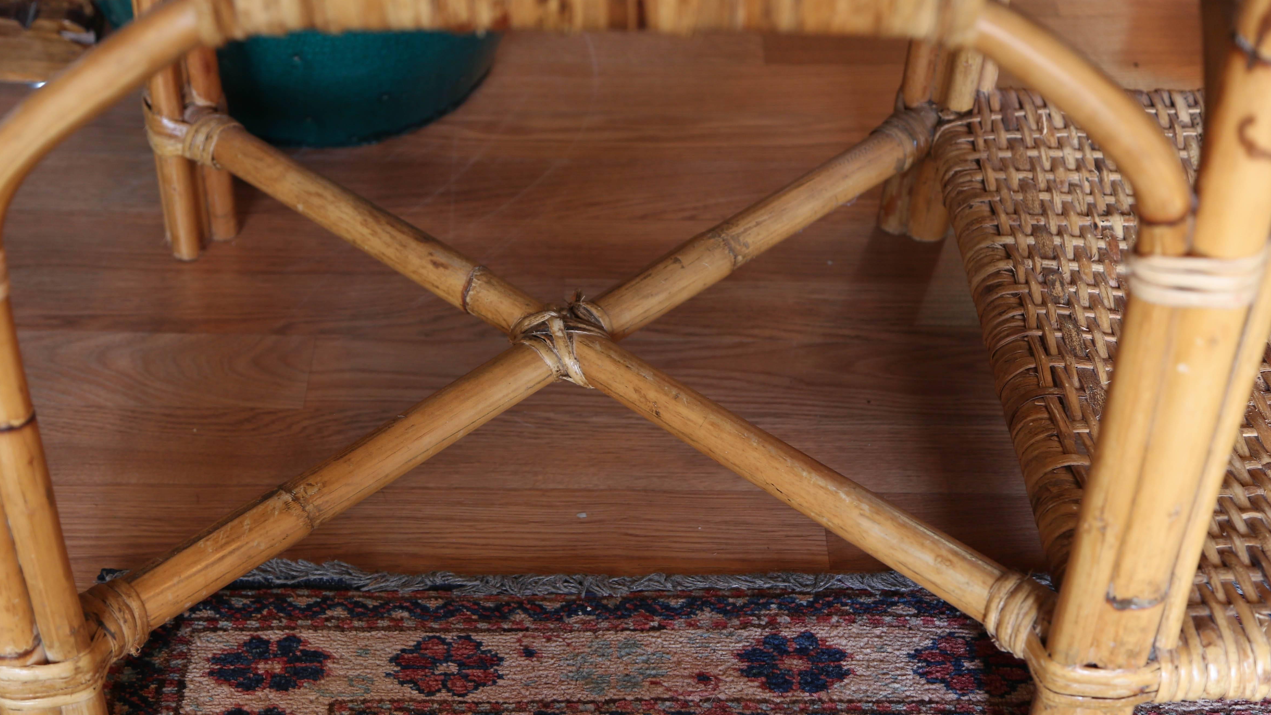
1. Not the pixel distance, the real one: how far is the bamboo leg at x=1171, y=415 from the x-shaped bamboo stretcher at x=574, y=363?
34.4 cm
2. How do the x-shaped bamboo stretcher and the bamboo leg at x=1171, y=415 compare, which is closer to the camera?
the bamboo leg
